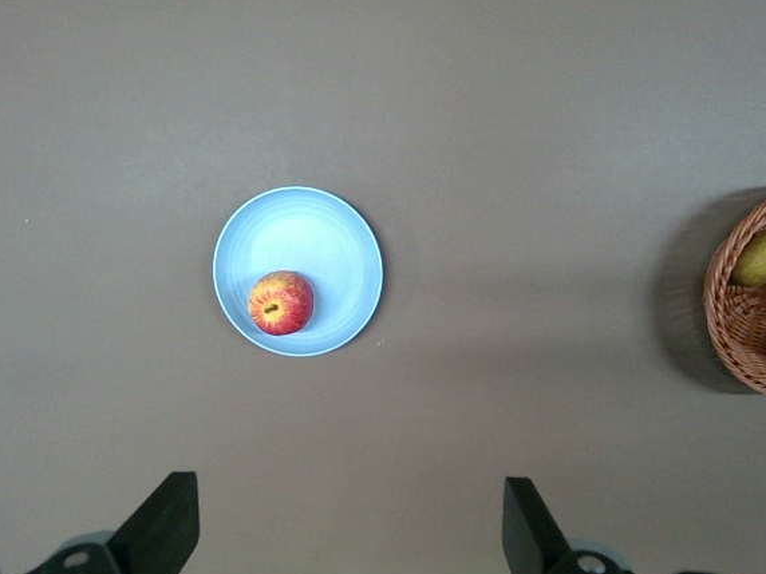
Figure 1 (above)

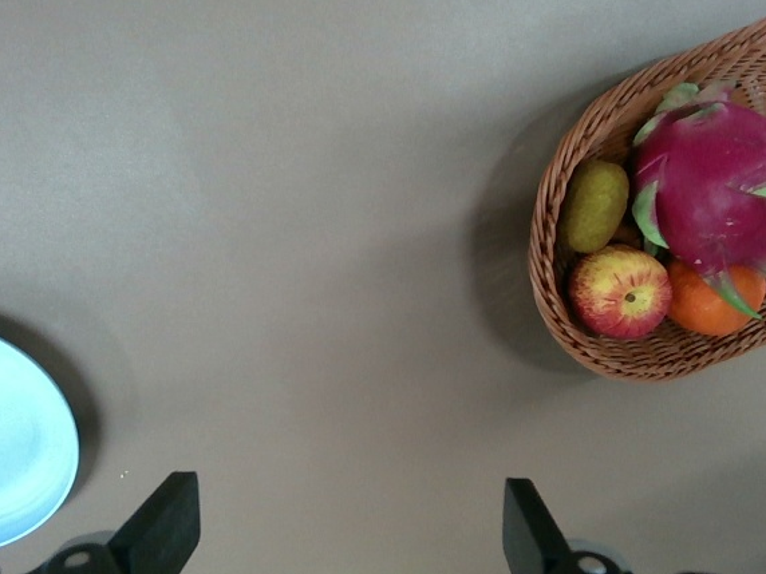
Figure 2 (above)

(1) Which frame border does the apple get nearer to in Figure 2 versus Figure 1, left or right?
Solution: Right.
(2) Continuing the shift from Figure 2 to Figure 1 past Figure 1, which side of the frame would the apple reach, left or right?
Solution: Left.
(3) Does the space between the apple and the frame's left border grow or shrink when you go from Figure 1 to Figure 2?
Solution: Grow.
